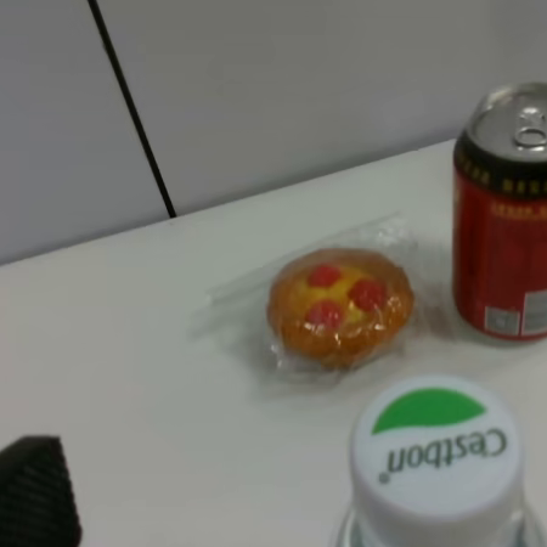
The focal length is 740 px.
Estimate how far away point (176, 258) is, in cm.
44.3
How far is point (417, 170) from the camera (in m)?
0.481
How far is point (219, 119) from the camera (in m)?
0.439
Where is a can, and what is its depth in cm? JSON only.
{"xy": [530, 150], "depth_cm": 28.6}
